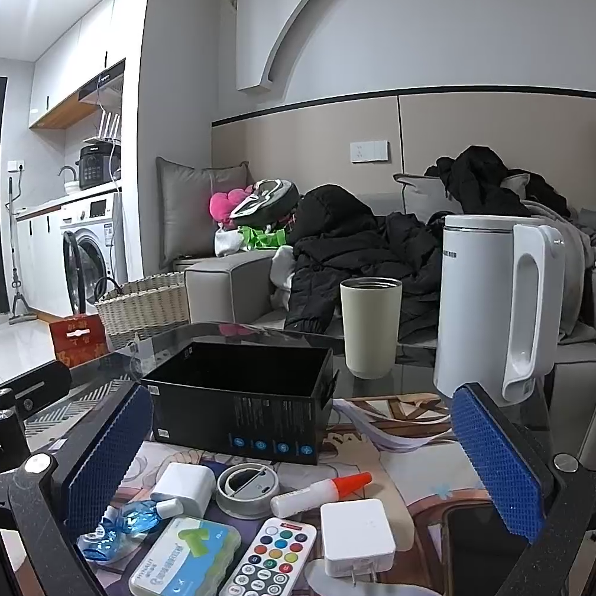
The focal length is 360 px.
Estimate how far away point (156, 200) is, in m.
1.560
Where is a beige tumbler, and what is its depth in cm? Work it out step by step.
Position in the image: (369, 327)
Endpoints: (371, 277), (371, 379)
Span in the image = 379 − 277 = 102 px
Actual span ≈ 14.3 cm
Distance from the camera = focal length × actual span ÷ span in the image = 360 × 14.3 ÷ 102 = 50.5 cm
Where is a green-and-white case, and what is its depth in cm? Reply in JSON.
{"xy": [188, 564], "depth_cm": 17.0}
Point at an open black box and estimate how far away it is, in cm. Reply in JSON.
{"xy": [240, 401], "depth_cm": 30.3}
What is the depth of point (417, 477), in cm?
27.3
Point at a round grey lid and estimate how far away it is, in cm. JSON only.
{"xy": [246, 486], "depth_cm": 25.4}
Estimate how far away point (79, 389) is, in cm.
44.8
